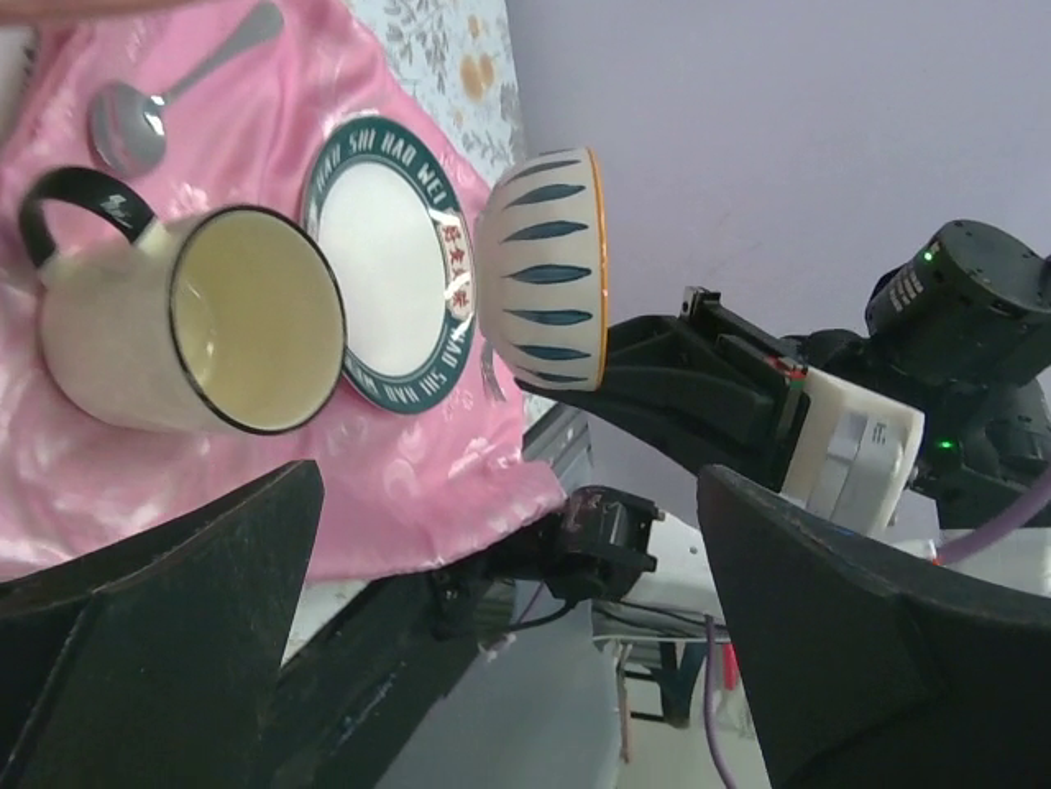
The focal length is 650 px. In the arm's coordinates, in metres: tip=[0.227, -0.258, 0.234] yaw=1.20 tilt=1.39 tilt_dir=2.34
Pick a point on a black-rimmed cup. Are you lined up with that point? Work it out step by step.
Black-rimmed cup: pixel (202, 324)
Going straight down, the gripper lands at: (11, 497)
Error right in the image: about 0.072 m
Error up in the image: about 0.088 m
Image right, in the arm's axes = (cos(yaw), sin(yaw)) = (cos(1.20), sin(1.20)) = (0.362, 0.932)
Image up, in the arm's axes = (-sin(yaw), cos(yaw)) = (-0.932, 0.362)
Move = error right * image right + error up * image up = 0.072 * (0.362, 0.932) + 0.088 * (-0.932, 0.362) = (-0.056, 0.099) m
Goal = tip + move = (0.227, -0.258) + (-0.056, 0.099) = (0.171, -0.159) m
Distance to move = sqrt((-0.056)^2 + 0.099^2) = 0.114 m
Lined up (within 0.02 m)? 0.114 >= 0.02, so no
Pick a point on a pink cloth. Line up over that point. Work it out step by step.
Pink cloth: pixel (424, 489)
Going straight down, the gripper lands at: (11, 497)
Error right in the image: about 0.288 m
Error up in the image: about 0.029 m
Image right, in the arm's axes = (cos(yaw), sin(yaw)) = (cos(1.20), sin(1.20)) = (0.362, 0.932)
Image up, in the arm's axes = (-sin(yaw), cos(yaw)) = (-0.932, 0.362)
Move = error right * image right + error up * image up = 0.288 * (0.362, 0.932) + 0.029 * (-0.932, 0.362) = (0.077, 0.279) m
Goal = tip + move = (0.227, -0.258) + (0.077, 0.279) = (0.304, 0.021) m
Distance to move = sqrt(0.077^2 + 0.279^2) = 0.289 m
Already lined up (within 0.02 m)? 0.289 >= 0.02, so no
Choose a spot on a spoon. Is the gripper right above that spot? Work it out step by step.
Spoon: pixel (125, 119)
Going straight down, the gripper lands at: (11, 497)
Error right in the image: about 0.011 m
Error up in the image: about 0.158 m
Image right, in the arm's axes = (cos(yaw), sin(yaw)) = (cos(1.20), sin(1.20)) = (0.362, 0.932)
Image up, in the arm's axes = (-sin(yaw), cos(yaw)) = (-0.932, 0.362)
Move = error right * image right + error up * image up = 0.011 * (0.362, 0.932) + 0.158 * (-0.932, 0.362) = (-0.143, 0.067) m
Goal = tip + move = (0.227, -0.258) + (-0.143, 0.067) = (0.084, -0.191) m
Distance to move = sqrt((-0.143)^2 + 0.067^2) = 0.158 m
Lined up (within 0.02 m)? 0.158 >= 0.02, so no
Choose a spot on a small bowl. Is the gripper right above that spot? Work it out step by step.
Small bowl: pixel (542, 222)
Going straight down, the gripper lands at: (11, 497)
Error right in the image: about 0.075 m
Error up in the image: about 0.106 m
Image right, in the arm's axes = (cos(yaw), sin(yaw)) = (cos(1.20), sin(1.20)) = (0.362, 0.932)
Image up, in the arm's axes = (-sin(yaw), cos(yaw)) = (-0.932, 0.362)
Move = error right * image right + error up * image up = 0.075 * (0.362, 0.932) + 0.106 * (-0.932, 0.362) = (-0.072, 0.108) m
Goal = tip + move = (0.227, -0.258) + (-0.072, 0.108) = (0.155, -0.150) m
Distance to move = sqrt((-0.072)^2 + 0.108^2) = 0.130 m
Lined up (within 0.02 m)? 0.130 >= 0.02, so no
